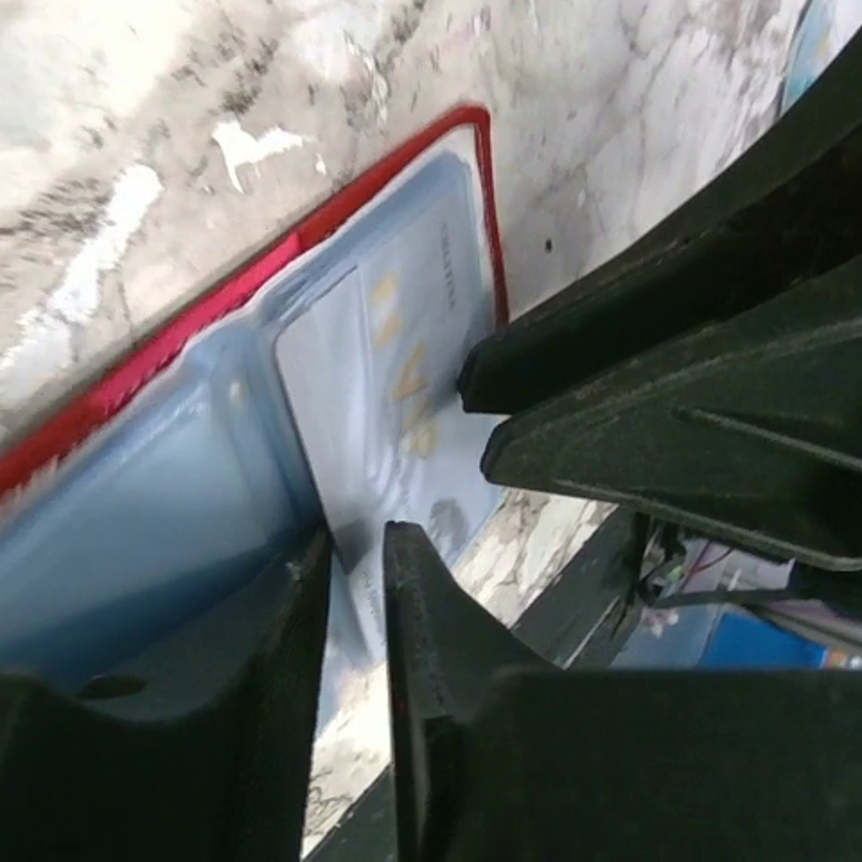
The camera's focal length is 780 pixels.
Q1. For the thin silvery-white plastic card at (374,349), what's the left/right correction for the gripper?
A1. 4 mm right

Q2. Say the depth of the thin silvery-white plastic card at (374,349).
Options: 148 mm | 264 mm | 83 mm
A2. 148 mm

